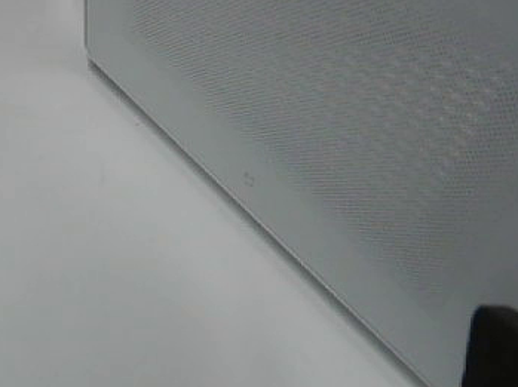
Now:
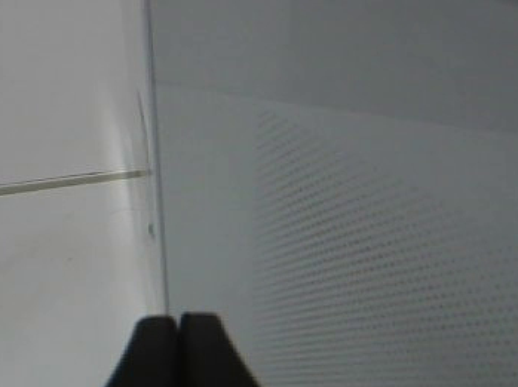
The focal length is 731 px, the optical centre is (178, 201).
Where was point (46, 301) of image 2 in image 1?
out of view
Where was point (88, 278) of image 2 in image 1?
out of view
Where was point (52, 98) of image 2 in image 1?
out of view
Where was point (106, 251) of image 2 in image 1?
out of view
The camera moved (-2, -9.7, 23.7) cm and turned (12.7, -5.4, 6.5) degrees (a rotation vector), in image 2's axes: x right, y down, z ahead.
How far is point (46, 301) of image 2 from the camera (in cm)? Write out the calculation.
Same point in image 1: out of view, so can't triangulate
Depth ≈ 43.8 cm
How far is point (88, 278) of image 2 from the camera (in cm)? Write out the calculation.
Same point in image 1: out of view, so can't triangulate
Depth ≈ 45.3 cm
